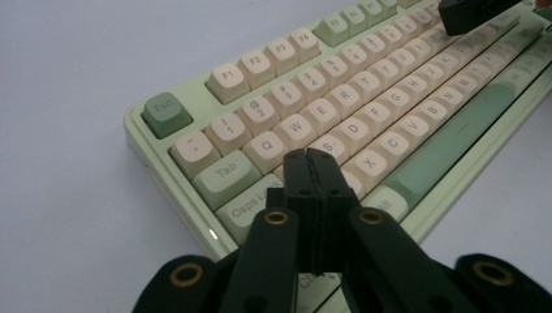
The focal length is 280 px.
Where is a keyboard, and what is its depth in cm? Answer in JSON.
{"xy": [409, 99], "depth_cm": 16.2}
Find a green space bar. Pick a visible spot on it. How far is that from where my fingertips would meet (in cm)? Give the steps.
Where the fingertips would meet: at (300, 175), depth ≈ 11.4 cm
Green space bar: at (418, 172), depth ≈ 13.8 cm
Forward = object depth - fingertip depth = 13.8 - 11.4 = 2.4 cm
Right of the fingertips ≈ 6.0 cm
Down from the fingertips ≈ 0.0 cm
Straight-line distance = sqrt(forward^2 + right^2 + down^2) = sqrt(2.4^2 + 6.0^2 + 0.0^2) = 6.5 cm
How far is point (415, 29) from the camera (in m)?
0.199
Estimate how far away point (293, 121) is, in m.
0.146
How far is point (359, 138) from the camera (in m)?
0.145
